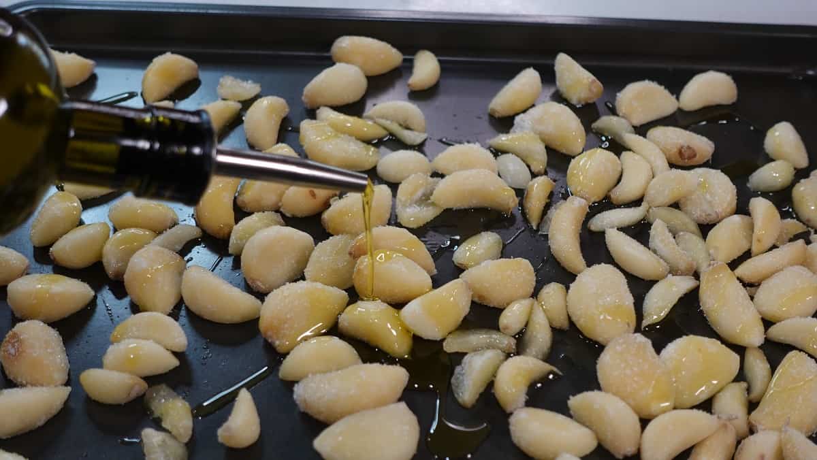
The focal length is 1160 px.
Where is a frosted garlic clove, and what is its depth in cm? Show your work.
Position in the image: (350, 390)
Edges: (295, 401), (408, 378)
Span in pixels = √((408 - 295)² + (401 - 378)²) = 115 px
Physical span ≈ 3.1 cm
Distance = focal length × physical span / span in pixels = 1160 × 3.1 / 115 = 31.3 cm
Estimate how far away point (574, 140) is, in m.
0.390
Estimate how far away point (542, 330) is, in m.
0.334
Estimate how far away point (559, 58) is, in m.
0.415
